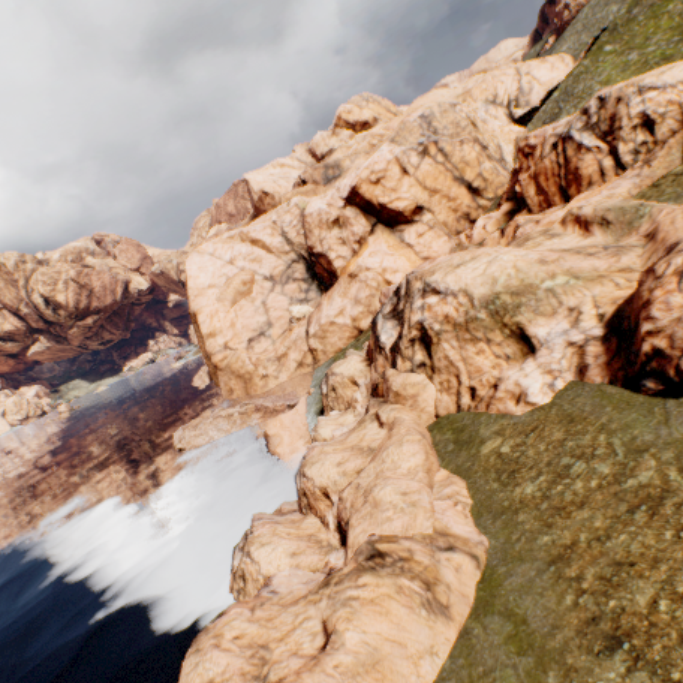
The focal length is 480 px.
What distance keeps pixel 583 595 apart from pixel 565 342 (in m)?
11.7

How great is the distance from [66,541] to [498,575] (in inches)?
1385

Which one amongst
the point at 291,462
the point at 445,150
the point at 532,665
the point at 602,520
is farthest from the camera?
the point at 445,150

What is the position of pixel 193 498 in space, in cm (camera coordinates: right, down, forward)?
(-1108, 1173, 3440)

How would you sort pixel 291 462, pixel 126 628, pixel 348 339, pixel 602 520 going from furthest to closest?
pixel 348 339 > pixel 291 462 > pixel 126 628 > pixel 602 520

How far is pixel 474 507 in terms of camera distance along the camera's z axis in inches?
710

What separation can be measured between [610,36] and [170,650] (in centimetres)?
8586

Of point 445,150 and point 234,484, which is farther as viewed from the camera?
point 445,150

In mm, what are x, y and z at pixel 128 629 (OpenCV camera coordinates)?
(-10535, 14208, 21942)

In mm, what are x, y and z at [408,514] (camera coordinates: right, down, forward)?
(2398, 6336, 17143)

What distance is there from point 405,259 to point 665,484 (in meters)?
46.7

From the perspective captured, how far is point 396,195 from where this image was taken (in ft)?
200

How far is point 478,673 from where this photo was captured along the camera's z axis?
1208cm

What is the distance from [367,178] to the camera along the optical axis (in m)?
61.0

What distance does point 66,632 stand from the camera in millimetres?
23603

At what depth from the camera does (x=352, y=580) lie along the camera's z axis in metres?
13.1

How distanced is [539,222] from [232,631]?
34538 mm

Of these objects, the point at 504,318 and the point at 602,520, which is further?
the point at 504,318

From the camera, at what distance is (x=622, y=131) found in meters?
41.4

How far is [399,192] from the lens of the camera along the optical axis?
60951mm

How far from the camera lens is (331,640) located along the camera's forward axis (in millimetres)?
11419

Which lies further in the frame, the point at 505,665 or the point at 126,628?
the point at 126,628

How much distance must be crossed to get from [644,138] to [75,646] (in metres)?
51.9
